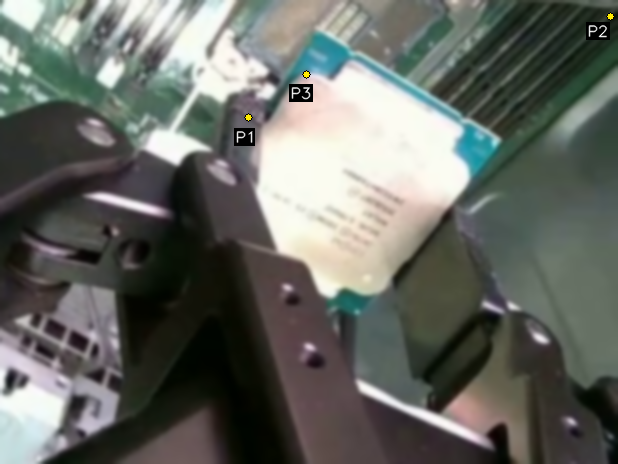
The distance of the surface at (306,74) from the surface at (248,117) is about 1.5 cm.
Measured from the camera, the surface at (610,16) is 25.5 cm away.
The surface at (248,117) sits 14.1 cm from the camera.
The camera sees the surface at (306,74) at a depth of 14.3 cm.
